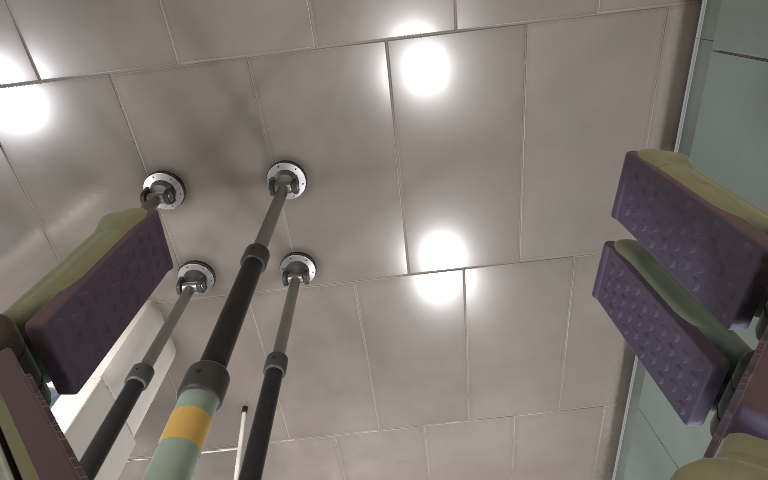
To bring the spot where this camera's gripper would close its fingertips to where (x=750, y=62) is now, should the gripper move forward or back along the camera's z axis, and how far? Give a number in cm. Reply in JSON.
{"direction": "forward", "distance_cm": 69.3}

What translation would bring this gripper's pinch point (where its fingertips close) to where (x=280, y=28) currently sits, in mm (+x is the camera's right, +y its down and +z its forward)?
(-220, -445, 874)

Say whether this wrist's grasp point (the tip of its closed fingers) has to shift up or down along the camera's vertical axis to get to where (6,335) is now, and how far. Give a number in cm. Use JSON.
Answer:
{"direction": "down", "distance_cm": 1.9}

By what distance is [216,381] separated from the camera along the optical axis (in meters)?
0.553

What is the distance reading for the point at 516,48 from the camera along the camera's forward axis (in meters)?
1.042

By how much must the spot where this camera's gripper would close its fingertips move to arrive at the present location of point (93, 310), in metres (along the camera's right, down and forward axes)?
(-0.060, 0.017, -0.033)

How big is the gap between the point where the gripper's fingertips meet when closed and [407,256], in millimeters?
1155

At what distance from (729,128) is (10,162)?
5.060ft

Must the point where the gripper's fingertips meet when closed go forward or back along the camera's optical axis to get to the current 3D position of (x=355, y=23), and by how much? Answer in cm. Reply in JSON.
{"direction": "forward", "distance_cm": 87.6}

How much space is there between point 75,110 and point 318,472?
1.356 metres

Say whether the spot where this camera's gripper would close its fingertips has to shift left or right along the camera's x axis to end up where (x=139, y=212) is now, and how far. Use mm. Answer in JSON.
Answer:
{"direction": "left", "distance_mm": 63}

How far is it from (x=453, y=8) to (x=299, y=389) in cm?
115.4

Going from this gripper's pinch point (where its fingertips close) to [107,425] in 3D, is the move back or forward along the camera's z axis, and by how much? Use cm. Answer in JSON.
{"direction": "forward", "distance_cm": 68.9}

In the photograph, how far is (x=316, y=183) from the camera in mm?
1171

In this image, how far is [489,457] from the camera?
1.685m

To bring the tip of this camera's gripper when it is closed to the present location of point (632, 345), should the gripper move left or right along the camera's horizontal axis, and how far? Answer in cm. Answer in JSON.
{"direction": "right", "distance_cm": 6.2}

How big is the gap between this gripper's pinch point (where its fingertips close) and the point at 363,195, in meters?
1.068

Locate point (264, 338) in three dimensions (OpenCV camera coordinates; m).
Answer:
(-0.350, 0.289, 1.393)

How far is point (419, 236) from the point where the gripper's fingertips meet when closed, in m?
1.128

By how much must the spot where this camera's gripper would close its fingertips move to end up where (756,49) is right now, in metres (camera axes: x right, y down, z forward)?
(0.633, -0.322, 0.678)
